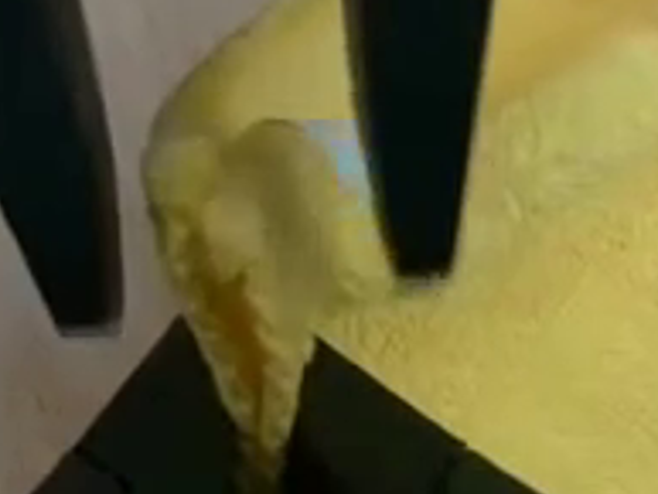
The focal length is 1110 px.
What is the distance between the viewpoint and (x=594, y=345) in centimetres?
16.9

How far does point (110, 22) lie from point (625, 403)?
0.109 m

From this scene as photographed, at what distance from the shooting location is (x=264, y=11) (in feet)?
0.670

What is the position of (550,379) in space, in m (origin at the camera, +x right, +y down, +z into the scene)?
(0.030, 0.018, 0.167)

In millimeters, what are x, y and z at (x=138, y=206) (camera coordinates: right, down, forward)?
(-32, -7, 184)

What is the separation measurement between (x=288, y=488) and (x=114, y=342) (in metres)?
0.094

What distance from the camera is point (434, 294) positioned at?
0.558 ft

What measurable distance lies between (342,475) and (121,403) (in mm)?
18

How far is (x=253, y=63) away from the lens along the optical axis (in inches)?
7.61

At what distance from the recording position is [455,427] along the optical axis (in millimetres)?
162

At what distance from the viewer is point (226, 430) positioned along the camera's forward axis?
8.0 cm

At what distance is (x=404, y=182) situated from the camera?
7.8cm

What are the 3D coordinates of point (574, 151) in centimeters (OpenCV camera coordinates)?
(3.6, -1.5, 17.8)

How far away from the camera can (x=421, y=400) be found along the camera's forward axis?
0.163 m

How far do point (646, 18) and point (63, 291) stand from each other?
13.5cm

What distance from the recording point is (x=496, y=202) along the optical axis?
0.176 meters
